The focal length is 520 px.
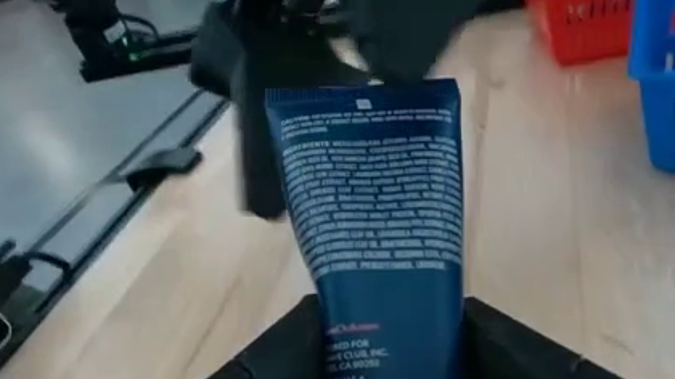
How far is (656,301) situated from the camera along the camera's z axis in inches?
7.75

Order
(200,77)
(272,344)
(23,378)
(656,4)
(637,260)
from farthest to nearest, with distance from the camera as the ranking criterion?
1. (656,4)
2. (23,378)
3. (637,260)
4. (200,77)
5. (272,344)

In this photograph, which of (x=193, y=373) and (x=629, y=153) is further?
(x=629, y=153)

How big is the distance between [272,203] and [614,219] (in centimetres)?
17.2

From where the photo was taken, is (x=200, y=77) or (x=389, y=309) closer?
(x=389, y=309)

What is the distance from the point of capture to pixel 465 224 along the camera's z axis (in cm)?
26.3

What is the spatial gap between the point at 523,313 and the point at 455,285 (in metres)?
0.137

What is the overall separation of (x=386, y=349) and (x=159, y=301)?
8.67 inches

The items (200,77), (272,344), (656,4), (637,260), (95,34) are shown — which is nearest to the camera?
(272,344)

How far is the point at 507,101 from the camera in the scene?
1.164 feet

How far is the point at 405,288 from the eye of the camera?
85mm

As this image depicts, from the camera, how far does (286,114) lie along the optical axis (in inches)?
3.75

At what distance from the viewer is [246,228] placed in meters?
0.310

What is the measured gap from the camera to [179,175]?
1.282ft

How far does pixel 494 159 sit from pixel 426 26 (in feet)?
0.702

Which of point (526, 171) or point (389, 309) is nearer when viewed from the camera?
point (389, 309)

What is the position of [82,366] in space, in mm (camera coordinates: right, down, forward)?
(-124, 86, 247)

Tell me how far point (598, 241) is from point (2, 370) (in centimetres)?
29.7

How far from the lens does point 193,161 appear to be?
1.297 feet

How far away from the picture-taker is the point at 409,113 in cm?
9.2

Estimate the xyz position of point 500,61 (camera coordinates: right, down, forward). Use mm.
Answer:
(125, -97, 410)

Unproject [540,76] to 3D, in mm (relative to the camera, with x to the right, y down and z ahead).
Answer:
(141, -78, 372)
